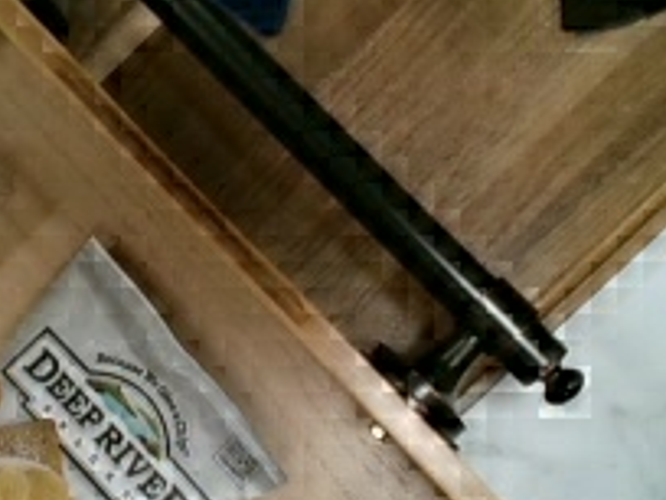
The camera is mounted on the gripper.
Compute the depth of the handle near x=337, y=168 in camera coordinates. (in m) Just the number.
0.38
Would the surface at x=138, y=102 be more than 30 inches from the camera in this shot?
No.
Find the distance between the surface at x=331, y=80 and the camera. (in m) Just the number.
0.46
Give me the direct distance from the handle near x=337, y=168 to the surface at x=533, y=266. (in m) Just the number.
0.11
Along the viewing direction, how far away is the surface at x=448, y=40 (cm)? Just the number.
46
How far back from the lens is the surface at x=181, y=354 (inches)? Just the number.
16
